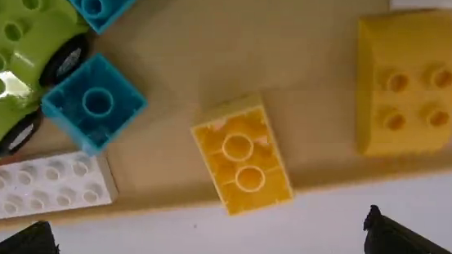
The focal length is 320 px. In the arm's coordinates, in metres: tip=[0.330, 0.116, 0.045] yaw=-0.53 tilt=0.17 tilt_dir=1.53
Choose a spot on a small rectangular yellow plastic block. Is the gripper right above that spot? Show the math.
Small rectangular yellow plastic block: at (243, 159)
Going straight down, the gripper lands at: (219, 163)
Offset right in the picture ≈ 0.011 m
Offset up in the picture ≈ 0.004 m
Picture right, in the arm's axes = (cos(yaw), sin(yaw)) = (cos(-0.53), sin(-0.53)) = (0.863, -0.506)
Picture up, in the arm's axes = (-sin(yaw), cos(yaw)) = (0.506, 0.863)
Move = offset right × picture right + offset up × picture up = 0.011 × (0.863, -0.506) + 0.004 × (0.506, 0.863) = (0.012, -0.002) m
New position = tip + move = (0.330, 0.116) + (0.012, -0.002) = (0.342, 0.114) m
Distance to move = √(0.012² + (-0.002)²) = 0.012 m
Lined up (within 0.02 m)? 0.012 < 0.02, so yes
